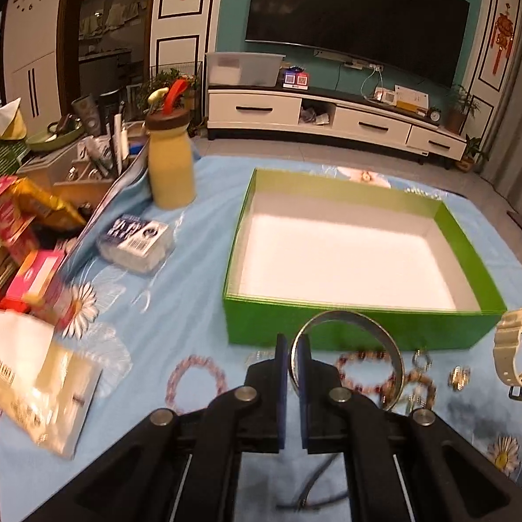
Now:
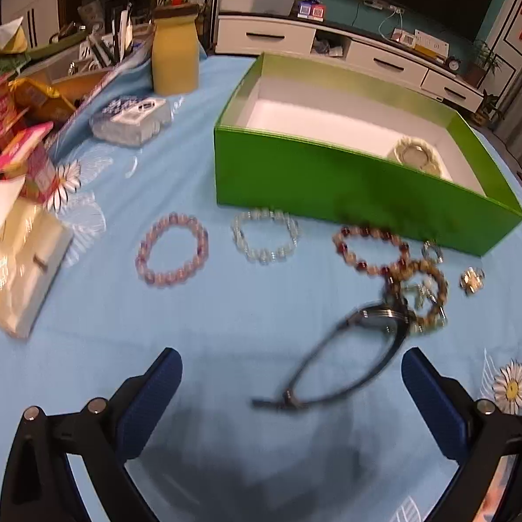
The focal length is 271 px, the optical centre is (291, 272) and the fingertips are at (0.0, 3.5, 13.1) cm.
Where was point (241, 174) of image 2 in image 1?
[249, 327]
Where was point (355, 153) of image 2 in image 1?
[348, 309]
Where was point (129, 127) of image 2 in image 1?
[137, 257]
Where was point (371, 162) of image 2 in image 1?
[362, 313]
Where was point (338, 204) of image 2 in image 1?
[336, 334]
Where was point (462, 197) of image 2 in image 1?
[447, 317]
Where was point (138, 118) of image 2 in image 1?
[144, 249]
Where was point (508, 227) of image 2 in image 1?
[492, 324]
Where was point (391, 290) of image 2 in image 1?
[384, 408]
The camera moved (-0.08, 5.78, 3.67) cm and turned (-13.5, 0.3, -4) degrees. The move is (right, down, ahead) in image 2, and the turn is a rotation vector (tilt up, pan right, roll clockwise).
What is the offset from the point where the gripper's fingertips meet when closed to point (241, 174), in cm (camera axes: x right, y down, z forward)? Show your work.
In image 1: (249, 327)
Lens distortion: too large to triangulate
Depth by eye ≈ 17.7 cm
Right of the camera ≈ -3.4 cm
Down from the camera ≈ -6.8 cm
Offset = (right, down, depth) - fingertips = (-3.4, -6.8, 17.7) - (0.0, 3.5, 13.1) = (-3.4, -10.3, 4.6) cm
Would closing now pinch that exact spot? no
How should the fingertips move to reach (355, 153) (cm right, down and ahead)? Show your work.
In image 1: (348, 309)
Lens distortion: too large to triangulate
Depth by eye ≈ 15.5 cm
Right of the camera ≈ 4.0 cm
Down from the camera ≈ -7.5 cm
Offset = (right, down, depth) - fingertips = (4.0, -7.5, 15.5) - (0.0, 3.5, 13.1) = (4.0, -11.0, 2.4) cm
Would closing now pinch that exact spot? no
